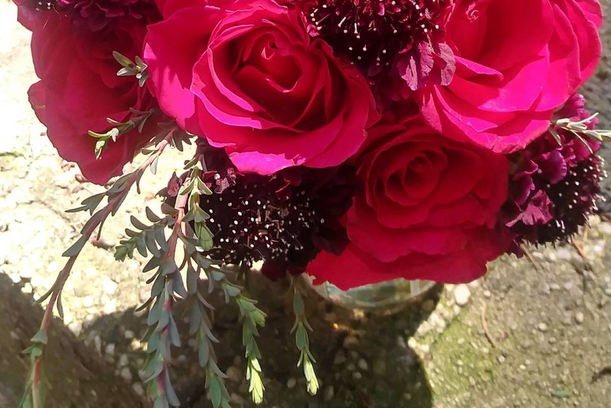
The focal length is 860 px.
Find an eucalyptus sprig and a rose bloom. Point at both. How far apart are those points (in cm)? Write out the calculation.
Eucalyptus sprig: at (303, 341), depth: about 37.5 cm
Rose bloom: at (421, 211), depth: about 35.4 cm
Gap across the image: about 7.5 cm
Depth gap = 37.5 - 35.4 = 2.1 cm
Distance = sqrt(gap across the image^2 + depth gap^2) = sqrt(7.5^2 + 2.1^2) = 7.8 cm
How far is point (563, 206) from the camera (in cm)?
36.9
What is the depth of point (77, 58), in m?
0.347
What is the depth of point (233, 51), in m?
0.320
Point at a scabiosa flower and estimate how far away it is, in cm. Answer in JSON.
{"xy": [274, 215], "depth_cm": 33.5}
